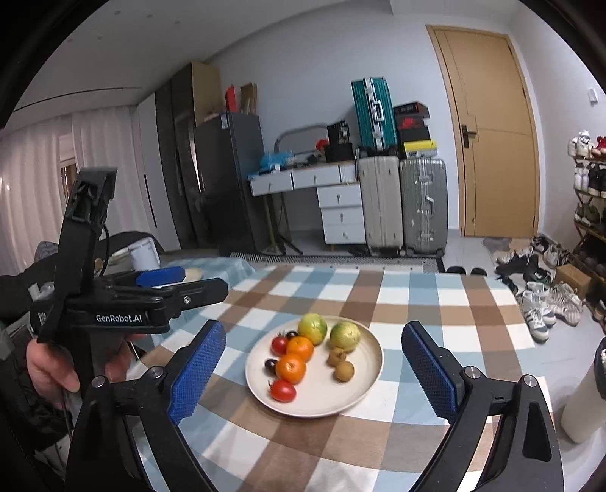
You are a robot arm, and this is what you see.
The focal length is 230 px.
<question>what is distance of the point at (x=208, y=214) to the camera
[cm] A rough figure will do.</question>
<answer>240 cm</answer>
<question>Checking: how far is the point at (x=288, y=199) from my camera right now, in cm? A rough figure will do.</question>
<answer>243 cm</answer>
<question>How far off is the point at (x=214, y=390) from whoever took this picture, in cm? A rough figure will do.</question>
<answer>30 cm</answer>
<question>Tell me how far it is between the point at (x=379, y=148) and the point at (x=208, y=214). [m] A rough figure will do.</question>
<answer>1.91 m</answer>
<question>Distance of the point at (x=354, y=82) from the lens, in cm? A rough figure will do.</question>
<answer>137 cm</answer>
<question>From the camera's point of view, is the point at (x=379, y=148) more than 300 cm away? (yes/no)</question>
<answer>no</answer>
